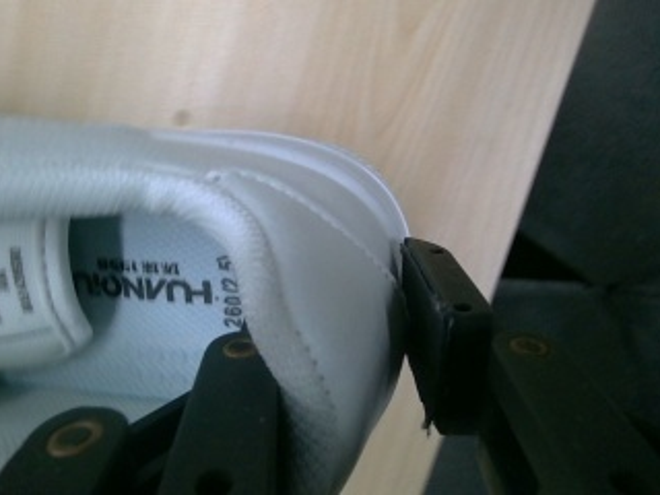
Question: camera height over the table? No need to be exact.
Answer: 0.19 m

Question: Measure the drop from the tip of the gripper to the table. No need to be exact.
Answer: 0.08 m

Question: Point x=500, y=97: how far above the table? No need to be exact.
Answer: 0.00 m

